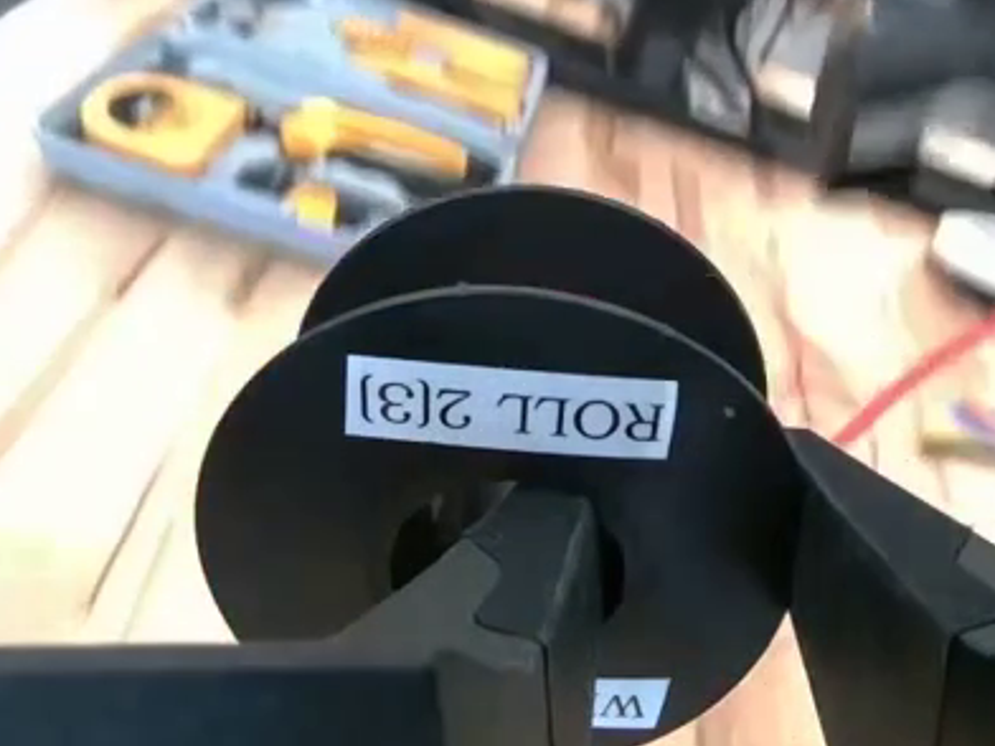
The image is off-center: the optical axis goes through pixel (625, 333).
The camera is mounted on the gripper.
Q: camera frame is x right, y down, z forward. where is the labelled flange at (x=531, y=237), in cm?
A: (-1.1, -1.2, 10.5)
Q: in camera coordinates (x right, y down, z forward), what is the position of the white label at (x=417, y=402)? use cm.
A: (-2.1, 0.8, 8.6)
